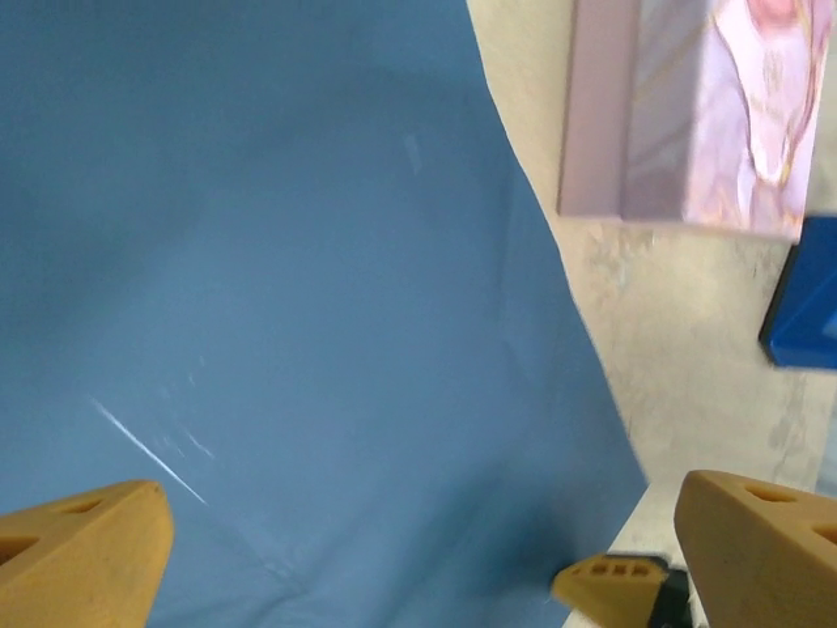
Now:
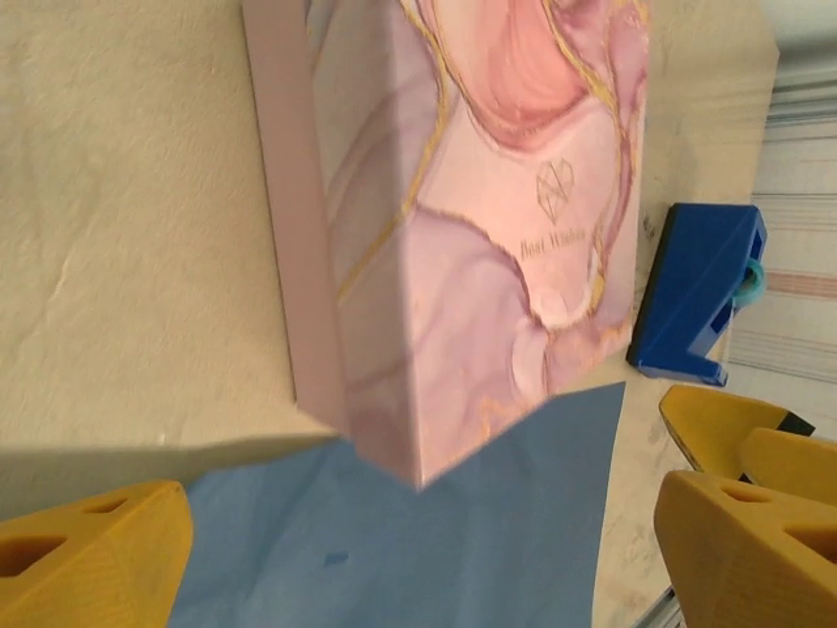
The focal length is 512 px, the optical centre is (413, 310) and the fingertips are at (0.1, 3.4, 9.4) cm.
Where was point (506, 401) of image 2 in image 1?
[731, 203]
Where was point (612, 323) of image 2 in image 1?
[791, 208]
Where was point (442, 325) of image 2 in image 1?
[712, 111]
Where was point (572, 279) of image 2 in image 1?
[773, 147]
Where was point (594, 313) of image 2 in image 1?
[782, 188]
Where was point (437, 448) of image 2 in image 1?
[698, 197]
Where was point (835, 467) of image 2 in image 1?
out of view
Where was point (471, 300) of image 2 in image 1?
[725, 109]
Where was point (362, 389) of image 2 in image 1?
[644, 160]
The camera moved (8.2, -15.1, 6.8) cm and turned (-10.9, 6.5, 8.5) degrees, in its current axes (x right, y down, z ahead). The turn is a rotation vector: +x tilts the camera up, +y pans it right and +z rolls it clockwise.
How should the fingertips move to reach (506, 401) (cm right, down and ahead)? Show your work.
In image 1: (731, 203)
Lens distortion: small
Without the rotation = (731, 203) rotated by (10.9, -6.5, -8.5) degrees = (647, 63)
Shift in y = 63 - 401 = -338 px
Pixels from centre = 63 - 310 = -247 px
Depth = (focal length * move down - pixels from centre * move ahead) / shift = (512 * (-15.1) - (-247) * 6.8) / (-338) = (-7731.2 - (-1679.6)) / (-338) = -6051.6 / (-338) = 17.9 cm
Right of the camera = (x - centre x) * depth / focal length = (506 - 413) * 17.9 / 512 = 3.3 cm
Down from the camera = (y - centre y) * depth / focal length = (401 - 310) * 17.9 / 512 = 3.2 cm
Offset = (right, down, depth) - fingertips = (3.3, 3.2, 17.9) - (0.1, 3.4, 9.4) = (3.2, -0.2, 8.5) cm
Between the fingers? no
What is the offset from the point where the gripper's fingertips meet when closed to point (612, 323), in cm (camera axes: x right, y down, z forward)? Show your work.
In image 1: (791, 208)
Lens distortion: small
Without the rotation = (791, 208) rotated by (10.9, -6.5, -8.5) degrees = (703, 62)
Shift in y = 62 - 323 = -261 px
Pixels from centre = 62 - 310 = -248 px
Depth = (focal length * move down - pixels from centre * move ahead) / shift = (512 * (-15.1) - (-248) * 6.8) / (-261) = (-7731.2 - (-1686.4)) / (-261) = -6044.8 / (-261) = 23.2 cm
Right of the camera = (x - centre x) * depth / focal length = (612 - 413) * 23.2 / 512 = 9.0 cm
Down from the camera = (y - centre y) * depth / focal length = (323 - 310) * 23.2 / 512 = 0.6 cm
Offset = (right, down, depth) - fingertips = (9.0, 0.6, 23.2) - (0.1, 3.4, 9.4) = (8.9, -2.8, 13.8) cm
Between the fingers? no
